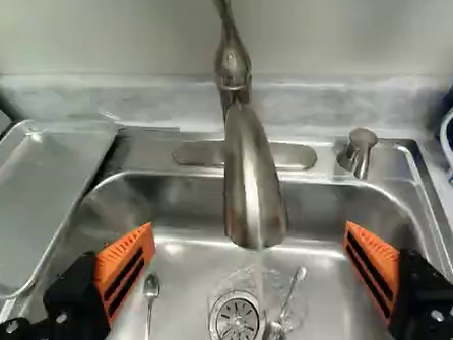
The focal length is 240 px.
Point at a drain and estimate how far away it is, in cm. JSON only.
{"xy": [236, 320], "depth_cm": 49.1}
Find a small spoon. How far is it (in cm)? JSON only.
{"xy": [274, 333], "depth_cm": 47.2}
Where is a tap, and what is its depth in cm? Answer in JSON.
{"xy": [254, 208], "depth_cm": 17.7}
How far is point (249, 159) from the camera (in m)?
0.19
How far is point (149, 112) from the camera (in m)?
0.49
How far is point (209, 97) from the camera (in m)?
0.45
